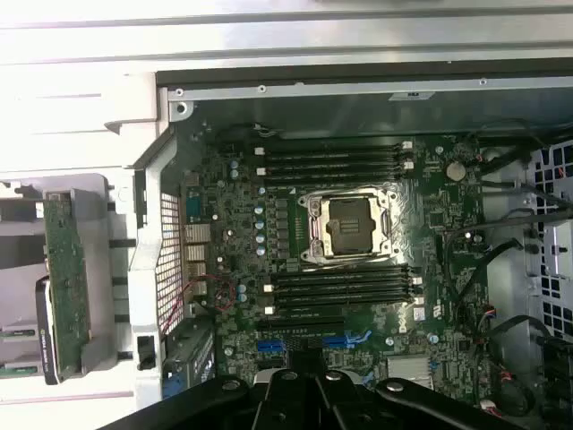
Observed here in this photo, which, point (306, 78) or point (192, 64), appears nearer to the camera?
point (306, 78)

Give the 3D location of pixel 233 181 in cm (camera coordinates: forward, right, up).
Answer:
(36.1, -5.4, 3.8)

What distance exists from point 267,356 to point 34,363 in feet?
0.75

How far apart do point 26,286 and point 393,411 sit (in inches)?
15.84

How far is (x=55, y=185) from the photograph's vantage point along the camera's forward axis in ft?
1.21

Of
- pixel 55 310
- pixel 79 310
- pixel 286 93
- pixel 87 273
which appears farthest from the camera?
pixel 87 273

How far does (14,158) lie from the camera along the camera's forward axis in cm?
37.4

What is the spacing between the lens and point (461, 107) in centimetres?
26.7

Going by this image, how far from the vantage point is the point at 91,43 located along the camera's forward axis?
37.9 centimetres

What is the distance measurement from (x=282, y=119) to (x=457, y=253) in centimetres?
22.7

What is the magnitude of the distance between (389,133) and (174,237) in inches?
9.19

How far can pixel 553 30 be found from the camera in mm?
385

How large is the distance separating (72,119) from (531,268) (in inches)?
20.23

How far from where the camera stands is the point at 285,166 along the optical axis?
1.180 ft

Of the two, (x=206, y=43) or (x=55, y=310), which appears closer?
(x=55, y=310)

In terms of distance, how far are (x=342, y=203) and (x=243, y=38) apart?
21.0cm

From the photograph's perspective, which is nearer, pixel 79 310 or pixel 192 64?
pixel 79 310

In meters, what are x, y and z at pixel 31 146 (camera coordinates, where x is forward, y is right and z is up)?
(0.375, -0.273, 0.078)

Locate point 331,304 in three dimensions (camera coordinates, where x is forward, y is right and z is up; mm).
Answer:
(359, 47, -87)

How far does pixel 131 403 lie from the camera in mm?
371

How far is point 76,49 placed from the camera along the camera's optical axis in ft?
1.24

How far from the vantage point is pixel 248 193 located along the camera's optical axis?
0.36 m

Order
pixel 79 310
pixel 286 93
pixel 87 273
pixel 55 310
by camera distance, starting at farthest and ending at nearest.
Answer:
pixel 87 273 → pixel 79 310 → pixel 55 310 → pixel 286 93
